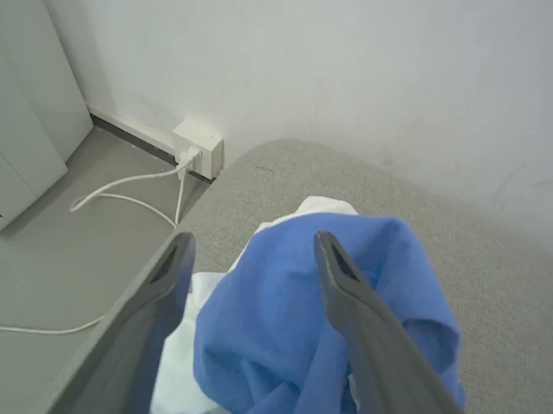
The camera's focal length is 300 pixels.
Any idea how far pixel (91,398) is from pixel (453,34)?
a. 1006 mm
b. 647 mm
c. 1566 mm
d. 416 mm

d

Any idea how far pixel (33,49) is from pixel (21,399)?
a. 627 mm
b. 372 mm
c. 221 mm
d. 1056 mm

a

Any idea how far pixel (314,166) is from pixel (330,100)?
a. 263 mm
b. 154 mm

b

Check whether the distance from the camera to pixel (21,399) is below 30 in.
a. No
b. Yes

b

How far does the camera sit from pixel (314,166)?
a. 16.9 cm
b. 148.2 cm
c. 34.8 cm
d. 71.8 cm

c

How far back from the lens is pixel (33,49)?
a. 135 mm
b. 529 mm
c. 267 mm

b

